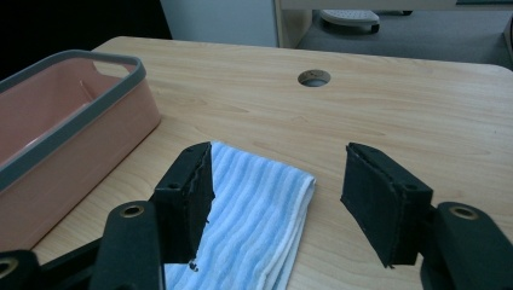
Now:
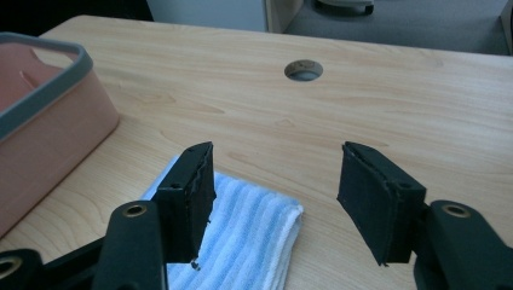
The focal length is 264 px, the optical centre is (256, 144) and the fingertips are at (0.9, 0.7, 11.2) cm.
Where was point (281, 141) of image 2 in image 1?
[296, 133]
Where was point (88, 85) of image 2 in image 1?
[143, 88]
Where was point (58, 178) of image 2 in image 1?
[116, 162]
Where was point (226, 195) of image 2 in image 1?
[254, 171]
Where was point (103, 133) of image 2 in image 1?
[149, 128]
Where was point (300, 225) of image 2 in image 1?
[313, 190]
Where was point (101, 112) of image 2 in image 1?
[149, 111]
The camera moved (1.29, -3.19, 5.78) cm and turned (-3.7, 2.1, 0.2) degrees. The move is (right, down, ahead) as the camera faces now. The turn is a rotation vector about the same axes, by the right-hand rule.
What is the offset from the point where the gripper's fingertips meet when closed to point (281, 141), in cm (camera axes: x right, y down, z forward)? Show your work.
In image 1: (296, 133)
Lens distortion: small
With the camera's turn undone = (296, 133) rotated by (3.7, -2.1, -0.2) degrees = (286, 116)
Parallax in y = 116 - 141 = -25 px
Pixels from centre = 116 - 144 = -28 px
Depth = (focal length * move down - pixels from centre * move ahead) / parallax = (264 * (-3.19) - (-28) * 5.78) / (-25) = (-842.16 - (-161.84)) / (-25) = -680.32 / (-25) = 27.2 cm
Right of the camera = (x - centre x) * depth / focal length = (281 - 256) * 27.2 / 264 = 2.6 cm
Down from the camera = (y - centre y) * depth / focal length = (141 - 144) * 27.2 / 264 = -0.3 cm
Offset = (right, down, depth) - fingertips = (2.6, -0.3, 27.2) - (0.9, 0.7, 11.2) = (1.7, -1.0, 16.0) cm
Is that point where the fingertips would close? no
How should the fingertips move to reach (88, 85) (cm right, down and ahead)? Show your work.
In image 1: (143, 88)
Lens distortion: small
With the camera's turn undone = (143, 88) rotated by (3.7, -2.1, -0.2) degrees = (129, 69)
Parallax in x = 129 - 88 = 41 px
Pixels from centre = 129 - 256 = -127 px
Depth = (focal length * move right - pixels from centre * move ahead) / parallax = (264 * 1.29 - (-127) * 5.78) / 41 = (340.56 - (-734.06)) / 41 = 1074.62 / 41 = 26.2 cm
Right of the camera = (x - centre x) * depth / focal length = (88 - 256) * 26.2 / 264 = -16.7 cm
Down from the camera = (y - centre y) * depth / focal length = (85 - 144) * 26.2 / 264 = -5.9 cm
Offset = (right, down, depth) - fingertips = (-16.7, -5.9, 26.2) - (0.9, 0.7, 11.2) = (-17.6, -6.6, 15.0) cm
Is that point where the fingertips would close? no
